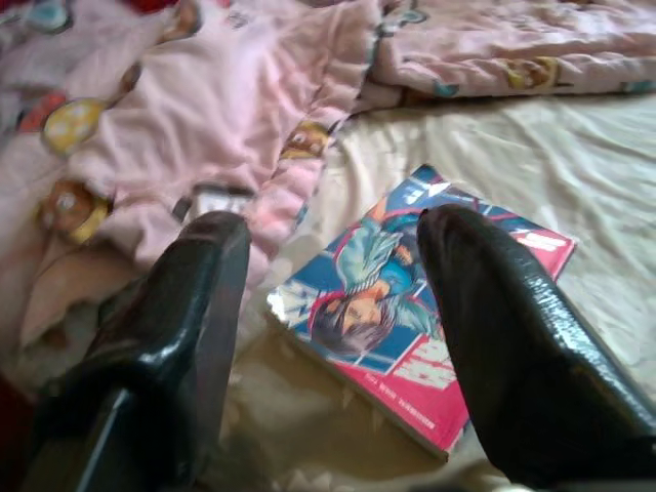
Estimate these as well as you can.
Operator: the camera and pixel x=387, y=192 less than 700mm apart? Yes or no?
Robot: yes
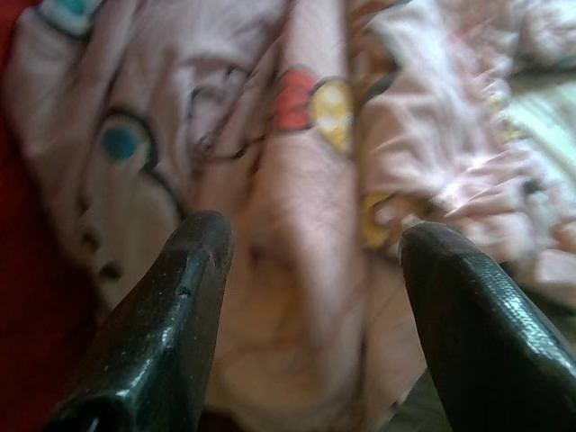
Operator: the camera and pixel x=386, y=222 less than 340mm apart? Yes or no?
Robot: yes
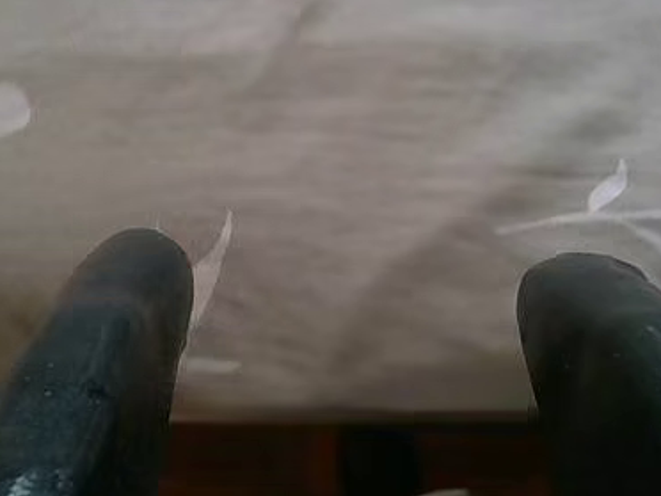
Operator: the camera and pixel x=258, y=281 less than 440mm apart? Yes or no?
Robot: yes
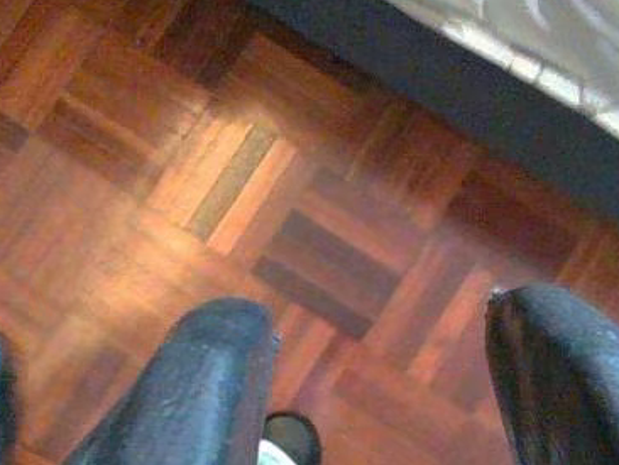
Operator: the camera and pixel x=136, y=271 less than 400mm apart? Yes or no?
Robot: no
